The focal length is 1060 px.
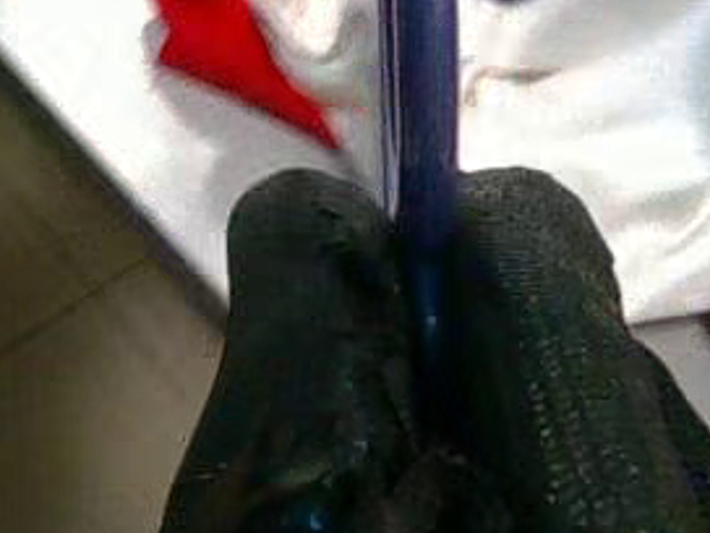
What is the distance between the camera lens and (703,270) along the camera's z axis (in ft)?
0.736

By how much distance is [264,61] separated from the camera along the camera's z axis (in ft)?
0.827

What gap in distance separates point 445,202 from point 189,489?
33mm

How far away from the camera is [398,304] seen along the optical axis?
0.257 ft

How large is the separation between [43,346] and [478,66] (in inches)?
31.06

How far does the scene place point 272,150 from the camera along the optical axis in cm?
26.0

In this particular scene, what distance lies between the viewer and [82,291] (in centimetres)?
99.5

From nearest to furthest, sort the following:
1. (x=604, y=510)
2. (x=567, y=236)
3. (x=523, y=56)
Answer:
(x=604, y=510) < (x=567, y=236) < (x=523, y=56)

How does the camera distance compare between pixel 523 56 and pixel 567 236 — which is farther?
pixel 523 56

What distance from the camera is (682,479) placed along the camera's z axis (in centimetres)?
6.3

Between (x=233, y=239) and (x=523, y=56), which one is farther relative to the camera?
(x=523, y=56)

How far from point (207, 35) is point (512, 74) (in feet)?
0.244

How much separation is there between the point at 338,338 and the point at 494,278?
0.013 m

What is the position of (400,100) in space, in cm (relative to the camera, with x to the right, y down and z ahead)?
(0.4, -1.4, 9.1)

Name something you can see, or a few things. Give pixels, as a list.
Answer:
- hanger (421, 43)

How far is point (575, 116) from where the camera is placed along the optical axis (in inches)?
9.21

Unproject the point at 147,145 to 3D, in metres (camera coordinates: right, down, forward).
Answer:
(-0.050, -0.029, 0.250)

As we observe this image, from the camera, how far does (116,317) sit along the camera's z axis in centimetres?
98.8
